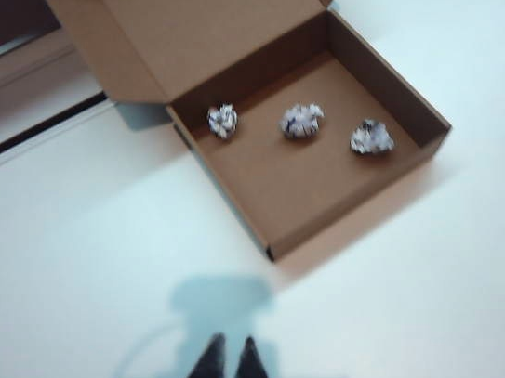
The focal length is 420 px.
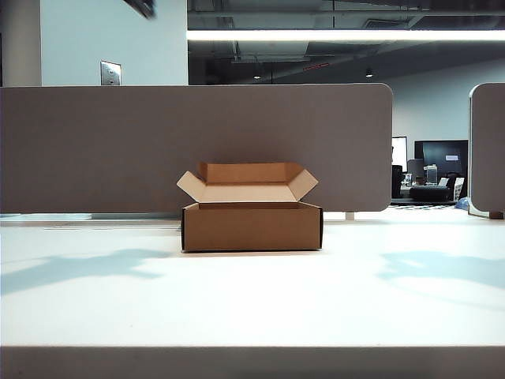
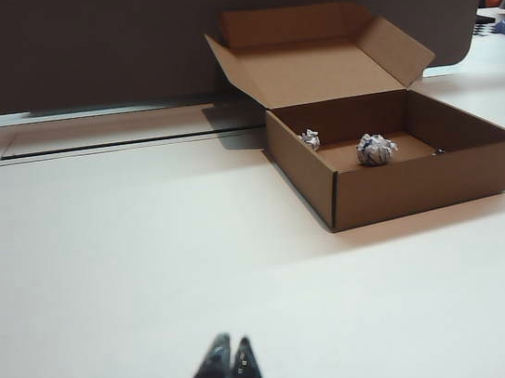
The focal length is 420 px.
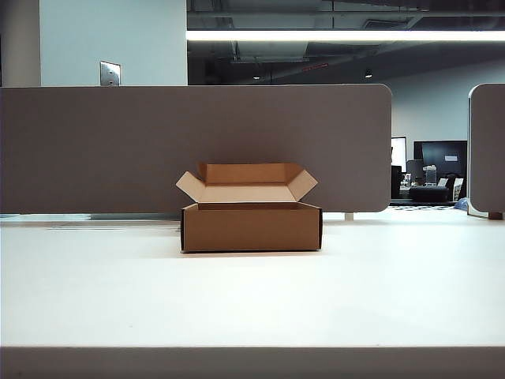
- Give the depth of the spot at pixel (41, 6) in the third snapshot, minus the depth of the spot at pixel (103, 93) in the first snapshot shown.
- 88 mm
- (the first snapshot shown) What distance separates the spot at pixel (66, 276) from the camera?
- 441 mm
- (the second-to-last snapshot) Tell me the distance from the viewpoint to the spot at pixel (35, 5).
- 602 mm
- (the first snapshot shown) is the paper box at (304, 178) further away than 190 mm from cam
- yep
